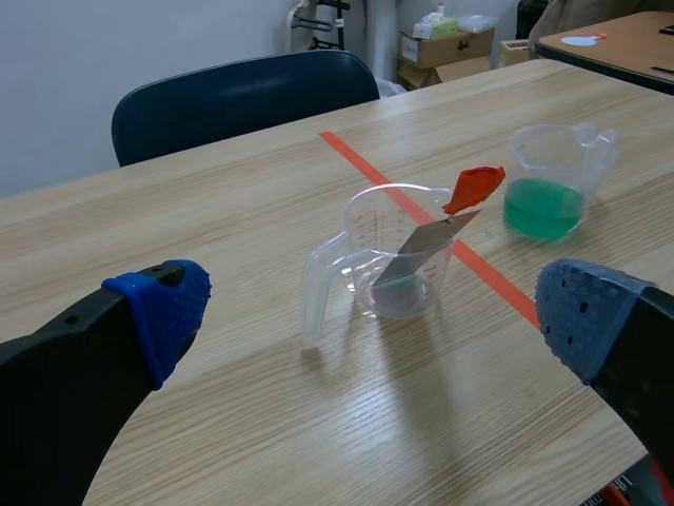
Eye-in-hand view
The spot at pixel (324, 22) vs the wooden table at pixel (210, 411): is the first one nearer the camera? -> no
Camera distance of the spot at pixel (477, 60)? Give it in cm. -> 227.6 centimeters
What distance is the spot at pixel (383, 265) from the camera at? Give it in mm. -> 310 millimeters
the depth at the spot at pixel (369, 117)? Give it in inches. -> 26.1 inches
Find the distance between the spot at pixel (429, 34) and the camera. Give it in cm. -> 208.9 centimeters
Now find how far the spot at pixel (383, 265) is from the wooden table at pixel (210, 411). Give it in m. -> 0.169 meters
